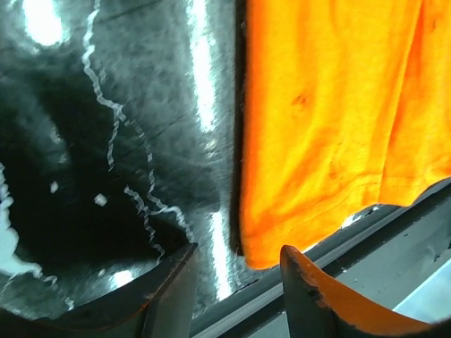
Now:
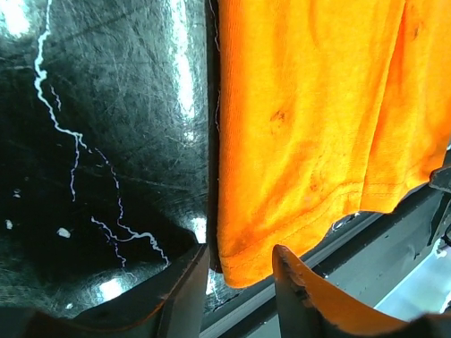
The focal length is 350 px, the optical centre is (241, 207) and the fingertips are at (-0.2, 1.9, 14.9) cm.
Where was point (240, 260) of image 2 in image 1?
[261, 241]
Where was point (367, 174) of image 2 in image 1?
[386, 166]
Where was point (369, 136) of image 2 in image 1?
[387, 127]
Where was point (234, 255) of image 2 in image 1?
[256, 235]
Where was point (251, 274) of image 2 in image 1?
[271, 255]
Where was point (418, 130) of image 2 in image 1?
[437, 125]
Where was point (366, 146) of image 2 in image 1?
[385, 137]
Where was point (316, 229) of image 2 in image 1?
[335, 216]
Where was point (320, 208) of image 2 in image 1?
[339, 196]
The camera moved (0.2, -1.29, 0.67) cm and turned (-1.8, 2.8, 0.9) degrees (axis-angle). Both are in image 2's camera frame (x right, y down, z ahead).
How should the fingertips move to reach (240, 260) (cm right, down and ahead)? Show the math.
Same point in image 1: (261, 241)
Lens distortion: small
Without the rotation = (261, 241) rotated by (1.8, -2.8, -0.9) degrees = (244, 230)
Parallax in y = 230 - 260 = -30 px
Pixels from centre = 230 - 207 = 23 px
Depth = (focal length * move down - pixels from centre * move ahead) / parallax = (350 * (-1.29) - 23 * 0.67) / (-30) = (-451.5 - 15.41) / (-30) = -466.91 / (-30) = 15.6 cm
Right of the camera = (x - centre x) * depth / focal length = (240 - 241) * 15.6 / 350 = 0.0 cm
Down from the camera = (y - centre y) * depth / focal length = (260 - 207) * 15.6 / 350 = 2.4 cm
Offset = (right, down, depth) - fingertips = (0.0, 2.4, 15.6) - (-0.2, 1.9, 14.9) = (0.2, 0.5, 0.7) cm
Between the fingers? yes
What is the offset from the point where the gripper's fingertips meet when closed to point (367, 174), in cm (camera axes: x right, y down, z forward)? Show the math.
Same point in image 1: (386, 166)
Lens distortion: small
Without the rotation = (386, 166) rotated by (1.8, -2.8, -0.9) degrees = (366, 154)
Parallax in y = 154 - 174 = -20 px
Pixels from centre = 154 - 207 = -53 px
Depth = (focal length * move down - pixels from centre * move ahead) / parallax = (350 * (-1.29) - (-53) * 0.67) / (-20) = (-451.5 - (-35.51)) / (-20) = -415.99 / (-20) = 20.8 cm
Right of the camera = (x - centre x) * depth / focal length = (367 - 241) * 20.8 / 350 = 7.5 cm
Down from the camera = (y - centre y) * depth / focal length = (174 - 207) * 20.8 / 350 = -2.0 cm
Offset = (right, down, depth) - fingertips = (7.5, -2.0, 20.8) - (-0.2, 1.9, 14.9) = (7.7, -3.9, 5.9) cm
Between the fingers? no
